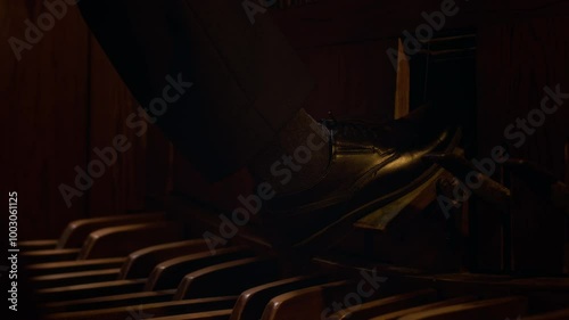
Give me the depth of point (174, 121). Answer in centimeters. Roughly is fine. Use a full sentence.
Relative to the camera, point (174, 121) sits at a depth of 129 centimeters.
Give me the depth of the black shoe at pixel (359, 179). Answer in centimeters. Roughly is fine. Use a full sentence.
Relative to the camera, the black shoe at pixel (359, 179) sits at a depth of 132 centimeters.
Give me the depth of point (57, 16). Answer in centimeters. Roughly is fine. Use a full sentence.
Relative to the camera, point (57, 16) sits at a depth of 186 centimeters.
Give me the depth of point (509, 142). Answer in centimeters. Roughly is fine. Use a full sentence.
Relative to the camera, point (509, 142) sits at a depth of 136 centimeters.
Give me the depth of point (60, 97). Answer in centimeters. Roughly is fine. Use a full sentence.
Relative to the camera, point (60, 97) sits at a depth of 186 centimeters.
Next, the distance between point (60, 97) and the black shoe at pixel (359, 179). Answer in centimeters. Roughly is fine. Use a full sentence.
The distance from point (60, 97) to the black shoe at pixel (359, 179) is 75 centimeters.
